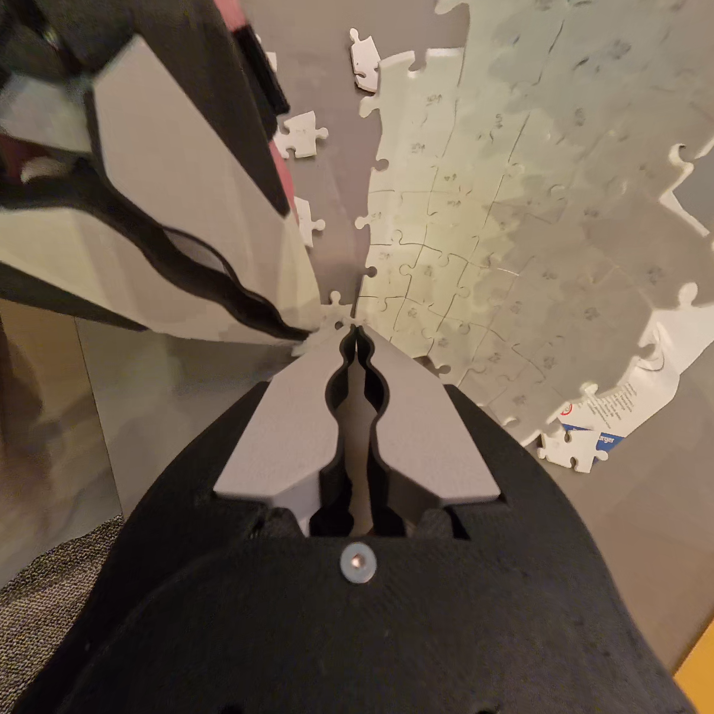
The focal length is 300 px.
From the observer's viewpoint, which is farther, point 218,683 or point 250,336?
point 250,336

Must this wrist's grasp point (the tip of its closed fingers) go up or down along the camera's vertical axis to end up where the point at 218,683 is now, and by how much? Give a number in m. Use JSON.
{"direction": "down", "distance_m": 0.056}

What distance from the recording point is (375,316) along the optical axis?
0.520ft

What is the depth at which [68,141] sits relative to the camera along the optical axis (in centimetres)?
7.5

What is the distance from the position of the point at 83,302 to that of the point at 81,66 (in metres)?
0.056

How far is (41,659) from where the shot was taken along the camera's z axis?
24.41 inches

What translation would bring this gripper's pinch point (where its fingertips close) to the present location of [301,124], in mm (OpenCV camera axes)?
(-32, -117, 16)

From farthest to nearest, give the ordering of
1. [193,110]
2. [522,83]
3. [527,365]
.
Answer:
[527,365], [522,83], [193,110]

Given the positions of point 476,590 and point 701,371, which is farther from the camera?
point 701,371

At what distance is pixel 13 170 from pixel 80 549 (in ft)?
3.050

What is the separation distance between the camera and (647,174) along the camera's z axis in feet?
0.279

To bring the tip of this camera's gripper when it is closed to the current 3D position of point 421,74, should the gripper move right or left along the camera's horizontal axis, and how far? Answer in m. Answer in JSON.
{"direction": "right", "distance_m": 0.021}

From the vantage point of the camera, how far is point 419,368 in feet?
0.340

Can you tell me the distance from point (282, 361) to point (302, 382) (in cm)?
5.4

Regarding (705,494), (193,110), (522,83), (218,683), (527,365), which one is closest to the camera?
(218,683)

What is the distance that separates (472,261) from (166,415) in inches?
6.02

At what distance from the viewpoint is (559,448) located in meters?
0.172

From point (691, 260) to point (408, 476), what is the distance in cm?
9.5

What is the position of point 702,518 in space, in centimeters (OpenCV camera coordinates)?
(21.6, 10.1, 18.7)

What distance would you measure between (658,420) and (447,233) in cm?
19.0

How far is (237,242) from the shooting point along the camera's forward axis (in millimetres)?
85

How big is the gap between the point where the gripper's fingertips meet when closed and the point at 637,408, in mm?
187

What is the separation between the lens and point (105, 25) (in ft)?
0.169

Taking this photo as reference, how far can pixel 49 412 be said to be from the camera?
0.153m

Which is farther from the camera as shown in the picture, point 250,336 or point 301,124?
point 301,124

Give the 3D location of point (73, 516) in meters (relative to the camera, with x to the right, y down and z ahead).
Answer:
(-0.161, 0.090, 0.170)

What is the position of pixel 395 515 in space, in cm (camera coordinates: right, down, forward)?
(1.9, 7.6, 14.4)
